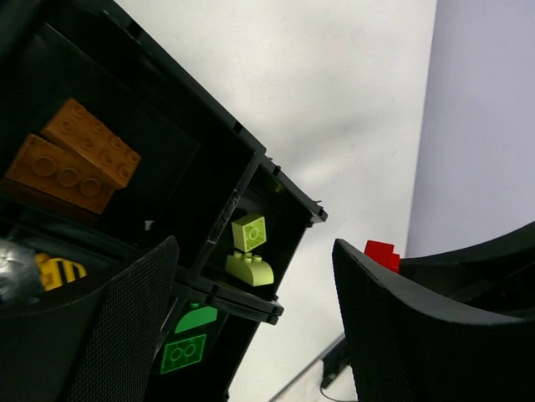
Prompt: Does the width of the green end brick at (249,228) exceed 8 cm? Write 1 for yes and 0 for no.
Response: 0

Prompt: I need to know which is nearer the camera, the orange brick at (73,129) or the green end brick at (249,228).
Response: the orange brick

